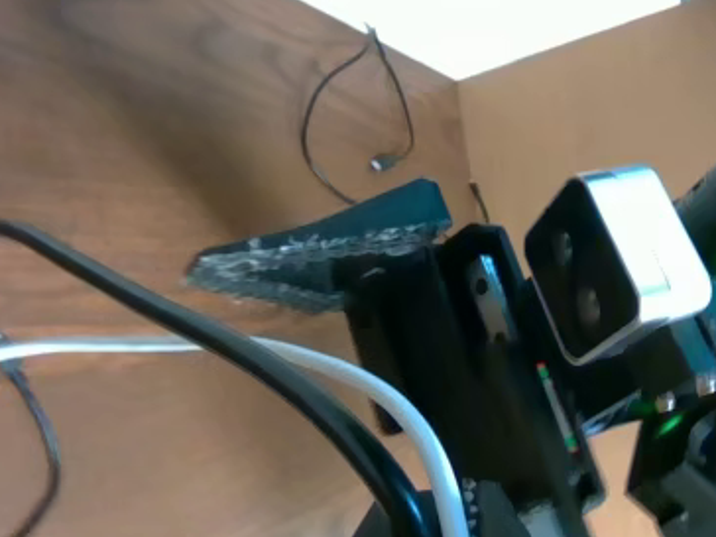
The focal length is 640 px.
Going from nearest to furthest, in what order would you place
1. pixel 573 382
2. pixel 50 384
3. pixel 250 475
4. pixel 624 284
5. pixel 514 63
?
pixel 624 284 < pixel 573 382 < pixel 50 384 < pixel 250 475 < pixel 514 63

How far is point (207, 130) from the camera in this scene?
571mm

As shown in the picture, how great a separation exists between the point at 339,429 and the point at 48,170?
0.419 m

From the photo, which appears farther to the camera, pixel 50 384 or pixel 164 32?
pixel 164 32

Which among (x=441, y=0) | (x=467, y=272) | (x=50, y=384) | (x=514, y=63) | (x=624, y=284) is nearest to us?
(x=624, y=284)

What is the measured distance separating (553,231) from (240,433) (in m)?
0.424

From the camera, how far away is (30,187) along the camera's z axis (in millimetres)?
435

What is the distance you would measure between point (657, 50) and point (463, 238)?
799 millimetres

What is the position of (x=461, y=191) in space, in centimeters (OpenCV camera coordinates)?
(16.4, -12.0, 99.3)

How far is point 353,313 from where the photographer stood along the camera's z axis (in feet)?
0.796

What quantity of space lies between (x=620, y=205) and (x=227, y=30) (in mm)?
533

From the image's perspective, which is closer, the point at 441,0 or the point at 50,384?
the point at 50,384

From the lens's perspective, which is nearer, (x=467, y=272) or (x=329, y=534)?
(x=467, y=272)

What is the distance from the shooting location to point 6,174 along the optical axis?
42.4cm

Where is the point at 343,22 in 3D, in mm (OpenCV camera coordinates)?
(-15, -294, 783)

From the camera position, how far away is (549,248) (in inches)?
6.84

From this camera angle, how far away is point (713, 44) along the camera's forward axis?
809 mm

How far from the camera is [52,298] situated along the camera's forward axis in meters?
0.432

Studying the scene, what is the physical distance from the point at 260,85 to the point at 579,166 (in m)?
0.513

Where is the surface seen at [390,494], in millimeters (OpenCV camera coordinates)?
(4, 28, 79)

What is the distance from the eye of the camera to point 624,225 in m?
0.150

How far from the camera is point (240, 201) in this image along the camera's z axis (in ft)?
1.927

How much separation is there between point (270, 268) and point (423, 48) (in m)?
0.779
